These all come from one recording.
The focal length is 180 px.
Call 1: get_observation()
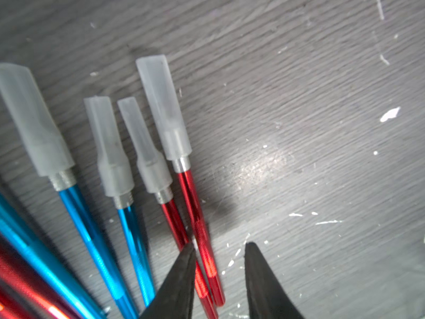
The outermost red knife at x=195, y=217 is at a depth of 10cm.
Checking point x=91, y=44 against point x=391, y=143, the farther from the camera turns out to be point x=391, y=143.
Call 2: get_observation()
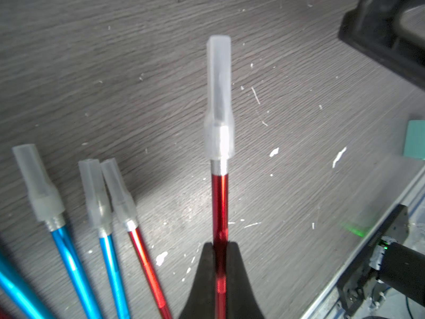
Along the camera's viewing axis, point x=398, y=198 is 33cm out.
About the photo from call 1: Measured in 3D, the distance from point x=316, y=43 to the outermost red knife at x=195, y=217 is 10cm.
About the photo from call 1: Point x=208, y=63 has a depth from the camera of 8cm.
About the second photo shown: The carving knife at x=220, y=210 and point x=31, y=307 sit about 13cm from each other.
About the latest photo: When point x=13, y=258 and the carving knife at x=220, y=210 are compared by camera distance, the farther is point x=13, y=258.
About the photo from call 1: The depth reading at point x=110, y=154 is 8cm.
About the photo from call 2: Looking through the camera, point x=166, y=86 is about 13cm away.
